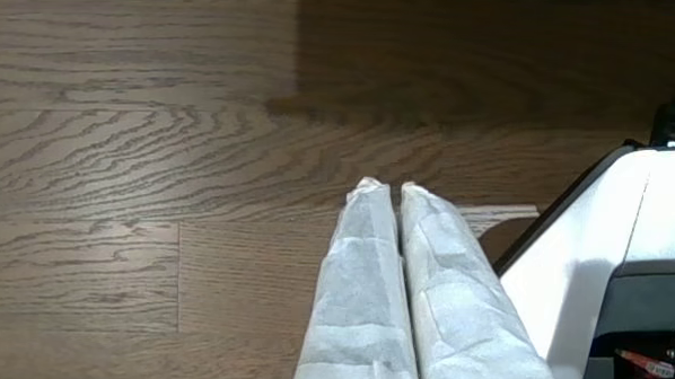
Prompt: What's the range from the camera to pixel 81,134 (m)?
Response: 0.833 metres

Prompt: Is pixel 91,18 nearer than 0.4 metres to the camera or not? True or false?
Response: false

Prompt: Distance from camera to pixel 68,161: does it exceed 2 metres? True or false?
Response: false

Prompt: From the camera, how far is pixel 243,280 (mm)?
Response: 810 millimetres

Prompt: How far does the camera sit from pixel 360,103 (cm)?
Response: 83.2 centimetres

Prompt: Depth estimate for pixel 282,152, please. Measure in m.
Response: 0.826 metres

